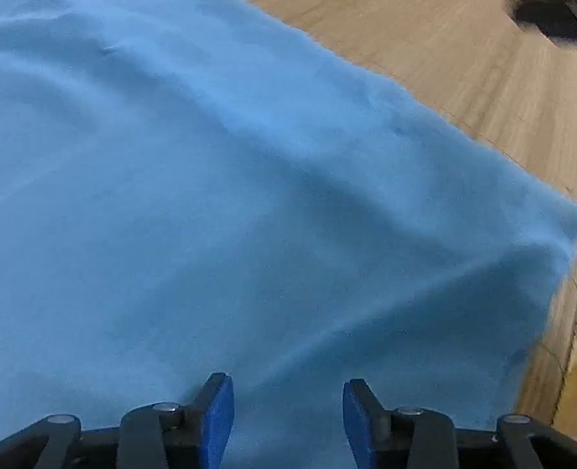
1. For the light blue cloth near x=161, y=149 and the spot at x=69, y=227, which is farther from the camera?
The light blue cloth near x=161, y=149, by depth.
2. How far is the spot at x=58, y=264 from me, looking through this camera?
It's 17.1 centimetres away.
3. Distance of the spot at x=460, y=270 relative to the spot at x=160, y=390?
Estimated: 14.3 centimetres.
